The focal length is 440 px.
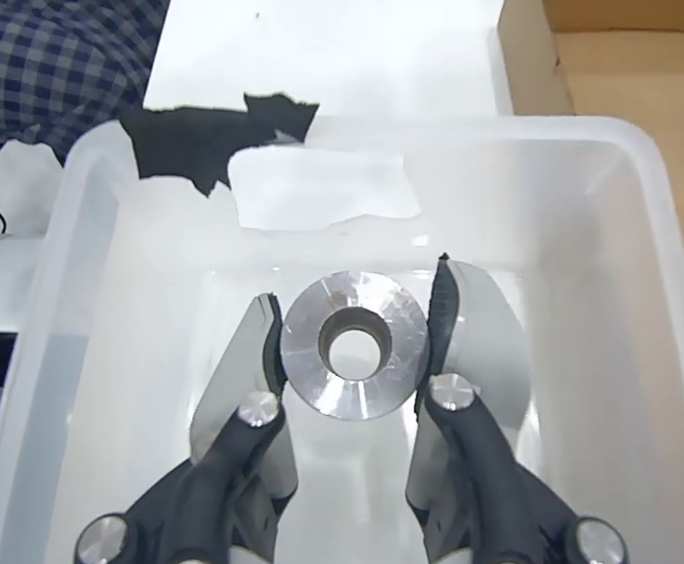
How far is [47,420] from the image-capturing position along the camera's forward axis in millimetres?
125

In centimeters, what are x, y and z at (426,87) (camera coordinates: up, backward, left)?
(12.5, -27.9, -5.2)

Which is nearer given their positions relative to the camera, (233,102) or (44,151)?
(233,102)

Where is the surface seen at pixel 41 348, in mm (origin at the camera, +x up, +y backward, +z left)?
(-19, -125, 86)

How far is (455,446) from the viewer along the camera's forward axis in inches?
3.14

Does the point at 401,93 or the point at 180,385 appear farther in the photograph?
the point at 401,93

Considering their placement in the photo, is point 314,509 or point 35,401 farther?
point 314,509

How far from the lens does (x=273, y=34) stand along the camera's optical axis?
1.012 feet

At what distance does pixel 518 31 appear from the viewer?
0.807 feet

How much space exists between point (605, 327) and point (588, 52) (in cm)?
22.3

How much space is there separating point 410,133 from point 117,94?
418 mm

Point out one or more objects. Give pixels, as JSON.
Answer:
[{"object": "metal ring", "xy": [355, 352]}]

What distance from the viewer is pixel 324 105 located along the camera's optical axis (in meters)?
0.280

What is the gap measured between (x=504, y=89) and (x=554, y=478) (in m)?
0.230

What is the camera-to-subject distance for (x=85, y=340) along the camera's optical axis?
147 millimetres

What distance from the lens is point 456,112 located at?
270 mm

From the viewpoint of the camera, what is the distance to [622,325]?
138mm

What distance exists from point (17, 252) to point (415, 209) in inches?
21.42
